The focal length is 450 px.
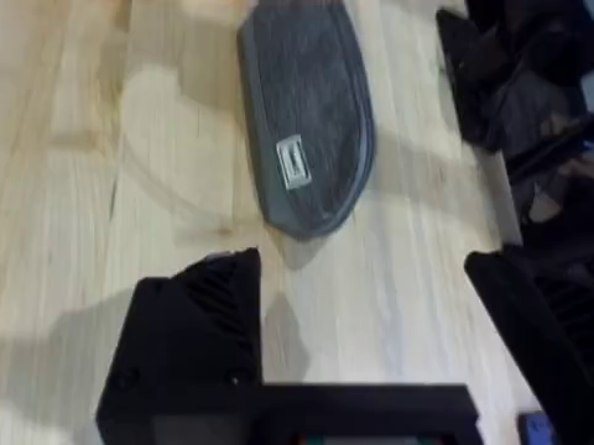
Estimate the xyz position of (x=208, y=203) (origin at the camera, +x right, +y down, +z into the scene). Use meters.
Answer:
(-0.068, -0.015, 0.344)

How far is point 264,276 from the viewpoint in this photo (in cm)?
34.7

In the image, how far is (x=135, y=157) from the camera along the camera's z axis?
0.33 meters

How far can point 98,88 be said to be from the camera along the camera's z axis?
1.077ft

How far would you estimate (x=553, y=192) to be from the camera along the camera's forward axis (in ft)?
6.88

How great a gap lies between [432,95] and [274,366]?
37.6 centimetres

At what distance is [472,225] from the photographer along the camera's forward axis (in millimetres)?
498

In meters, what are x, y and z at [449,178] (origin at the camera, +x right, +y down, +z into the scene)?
(0.165, -0.048, 0.506)

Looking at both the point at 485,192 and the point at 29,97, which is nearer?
the point at 29,97

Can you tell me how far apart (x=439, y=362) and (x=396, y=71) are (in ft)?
1.04

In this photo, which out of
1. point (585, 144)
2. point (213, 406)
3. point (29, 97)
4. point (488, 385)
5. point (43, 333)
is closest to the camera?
point (213, 406)

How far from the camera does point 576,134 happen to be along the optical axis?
144.8 centimetres

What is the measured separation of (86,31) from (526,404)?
0.52 m

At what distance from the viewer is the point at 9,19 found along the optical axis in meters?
0.31

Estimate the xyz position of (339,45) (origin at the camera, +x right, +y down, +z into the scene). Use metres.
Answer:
(0.032, -0.137, 0.353)

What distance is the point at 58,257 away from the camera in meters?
0.28

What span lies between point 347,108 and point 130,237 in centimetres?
18.1

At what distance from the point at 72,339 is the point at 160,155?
14.6cm

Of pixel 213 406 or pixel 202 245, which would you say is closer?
pixel 213 406

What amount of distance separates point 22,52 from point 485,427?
48.4 centimetres

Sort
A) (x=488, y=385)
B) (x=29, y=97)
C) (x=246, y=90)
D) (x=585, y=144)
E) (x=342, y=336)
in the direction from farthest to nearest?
(x=585, y=144) → (x=488, y=385) → (x=246, y=90) → (x=342, y=336) → (x=29, y=97)

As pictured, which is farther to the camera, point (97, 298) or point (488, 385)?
point (488, 385)

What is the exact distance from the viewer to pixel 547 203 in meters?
2.05
